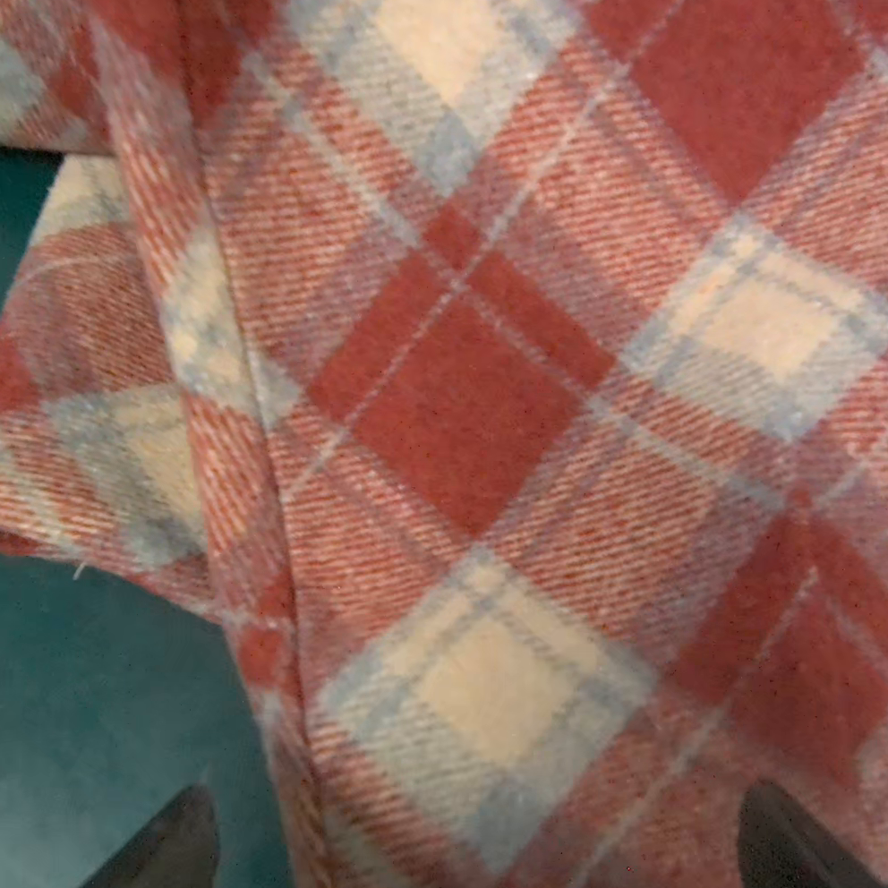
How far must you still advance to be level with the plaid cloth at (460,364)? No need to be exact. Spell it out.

Seven centimetres.

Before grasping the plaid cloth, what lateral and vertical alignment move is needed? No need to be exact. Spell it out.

Left zero centimetres, up five centimetres.

